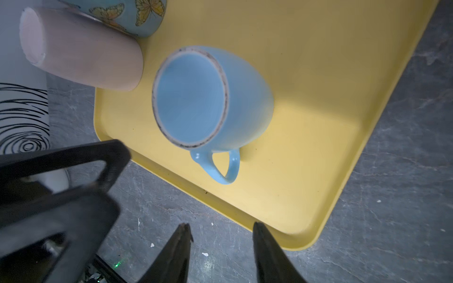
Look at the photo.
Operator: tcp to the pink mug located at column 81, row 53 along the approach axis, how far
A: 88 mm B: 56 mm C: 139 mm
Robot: C
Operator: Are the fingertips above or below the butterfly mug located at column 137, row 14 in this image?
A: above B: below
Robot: B
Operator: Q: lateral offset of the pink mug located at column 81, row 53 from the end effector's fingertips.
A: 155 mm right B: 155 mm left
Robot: B
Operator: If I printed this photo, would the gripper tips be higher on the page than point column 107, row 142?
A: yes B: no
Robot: B
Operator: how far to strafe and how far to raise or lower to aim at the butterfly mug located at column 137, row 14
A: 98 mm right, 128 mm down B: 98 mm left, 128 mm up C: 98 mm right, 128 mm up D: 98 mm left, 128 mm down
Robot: B
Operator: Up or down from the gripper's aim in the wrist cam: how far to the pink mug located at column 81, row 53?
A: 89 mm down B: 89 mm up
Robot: B
